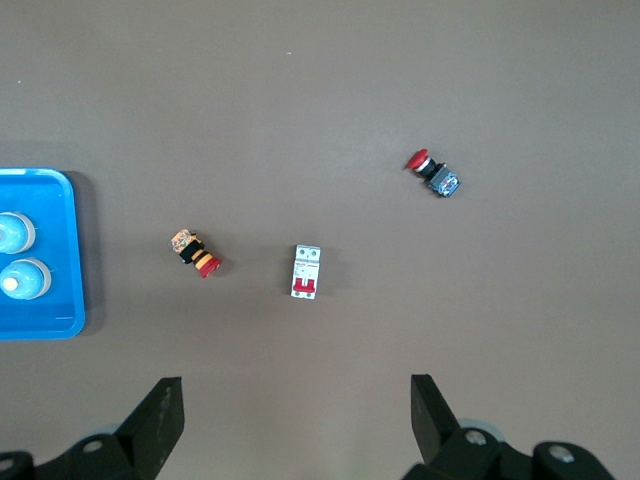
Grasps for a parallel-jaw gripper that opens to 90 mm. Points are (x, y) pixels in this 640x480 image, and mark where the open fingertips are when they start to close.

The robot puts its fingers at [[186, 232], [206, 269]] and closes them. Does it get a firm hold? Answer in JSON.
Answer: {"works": false, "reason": "too_narrow"}

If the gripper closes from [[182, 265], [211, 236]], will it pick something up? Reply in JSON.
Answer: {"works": true}

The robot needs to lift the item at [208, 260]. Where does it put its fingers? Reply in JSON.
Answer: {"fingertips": [[184, 265], [210, 238]]}

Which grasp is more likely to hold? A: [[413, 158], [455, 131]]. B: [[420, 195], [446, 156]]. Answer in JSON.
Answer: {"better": "B", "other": "finger_hits_object"}

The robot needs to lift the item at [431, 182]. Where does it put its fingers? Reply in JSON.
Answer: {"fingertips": [[419, 188], [445, 160]]}

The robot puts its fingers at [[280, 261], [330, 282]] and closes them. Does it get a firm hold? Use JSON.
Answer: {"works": true}

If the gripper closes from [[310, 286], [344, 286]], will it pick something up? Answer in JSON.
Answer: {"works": false, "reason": "finger_hits_object"}

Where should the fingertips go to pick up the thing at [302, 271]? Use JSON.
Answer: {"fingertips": [[287, 268], [324, 272]]}

